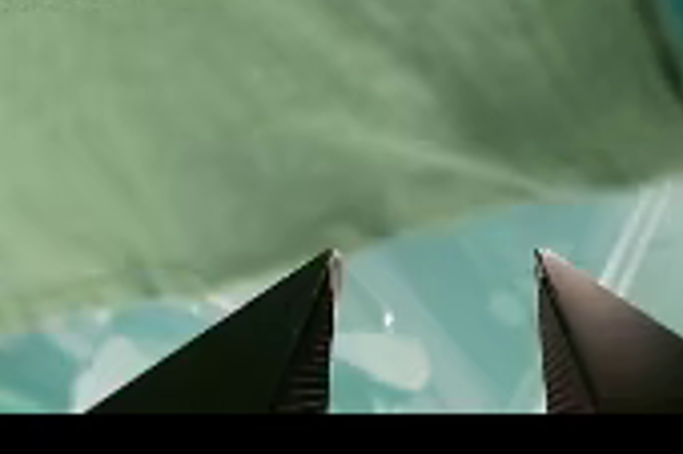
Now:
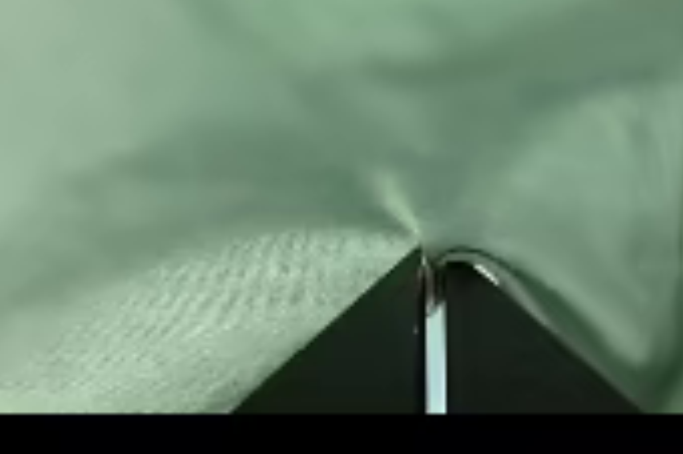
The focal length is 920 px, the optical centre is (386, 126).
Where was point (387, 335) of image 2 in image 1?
on the gripper
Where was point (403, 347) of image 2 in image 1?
on the gripper
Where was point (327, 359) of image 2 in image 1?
on the gripper
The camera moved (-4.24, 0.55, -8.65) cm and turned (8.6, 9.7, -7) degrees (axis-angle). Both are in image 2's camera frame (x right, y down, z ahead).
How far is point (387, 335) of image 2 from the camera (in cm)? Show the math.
Same point in image 1: it moves with the camera, so can't triangulate
Depth ≈ 15.1 cm
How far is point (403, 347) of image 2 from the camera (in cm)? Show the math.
Same point in image 1: it moves with the camera, so can't triangulate
Depth ≈ 14.9 cm
